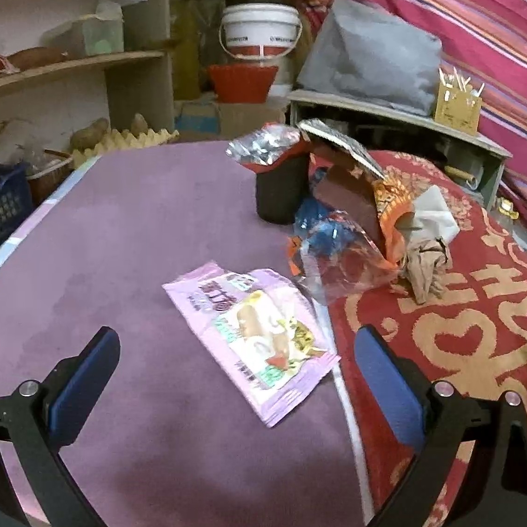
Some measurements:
Prompt: What's the actual width across the pink snack wrapper seen at (254, 323)? Answer in a sentence.
Response: The pink snack wrapper seen at (254, 323) has a width of 66 mm.

Prompt: what's the real distance the purple cloth seen at (171, 457) to the pink snack wrapper seen at (254, 323)
Answer in a sentence.
Response: distance from the purple cloth seen at (171, 457) to the pink snack wrapper seen at (254, 323) is roughly 94 mm

Prompt: what depth is the pink snack wrapper seen at (254, 323) at
Answer in a sentence.
Response: The pink snack wrapper seen at (254, 323) has a depth from the camera of 169 mm.

